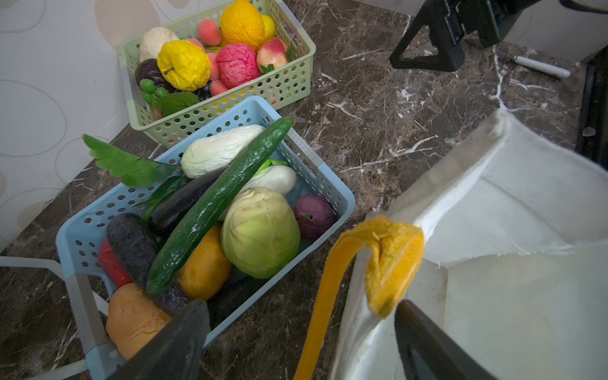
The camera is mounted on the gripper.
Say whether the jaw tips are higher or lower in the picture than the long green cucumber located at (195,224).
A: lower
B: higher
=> A
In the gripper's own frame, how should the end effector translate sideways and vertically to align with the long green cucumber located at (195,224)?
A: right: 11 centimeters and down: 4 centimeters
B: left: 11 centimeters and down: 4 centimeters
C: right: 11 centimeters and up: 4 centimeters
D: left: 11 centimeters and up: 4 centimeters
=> B
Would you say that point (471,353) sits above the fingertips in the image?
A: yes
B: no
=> B
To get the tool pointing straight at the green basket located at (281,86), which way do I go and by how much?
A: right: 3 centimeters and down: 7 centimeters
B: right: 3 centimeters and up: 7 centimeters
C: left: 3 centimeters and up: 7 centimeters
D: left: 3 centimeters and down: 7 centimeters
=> C
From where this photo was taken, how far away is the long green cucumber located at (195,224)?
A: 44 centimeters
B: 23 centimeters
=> B
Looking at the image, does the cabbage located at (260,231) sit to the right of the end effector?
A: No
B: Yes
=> A
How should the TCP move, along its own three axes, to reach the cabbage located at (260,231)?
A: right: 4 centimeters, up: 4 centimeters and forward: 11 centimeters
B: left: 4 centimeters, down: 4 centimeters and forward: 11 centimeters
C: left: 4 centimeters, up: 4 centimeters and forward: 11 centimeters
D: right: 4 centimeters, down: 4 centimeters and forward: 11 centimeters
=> B
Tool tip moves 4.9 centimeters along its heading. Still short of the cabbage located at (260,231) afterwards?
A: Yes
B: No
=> A
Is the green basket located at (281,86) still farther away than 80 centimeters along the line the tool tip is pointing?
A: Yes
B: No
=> B
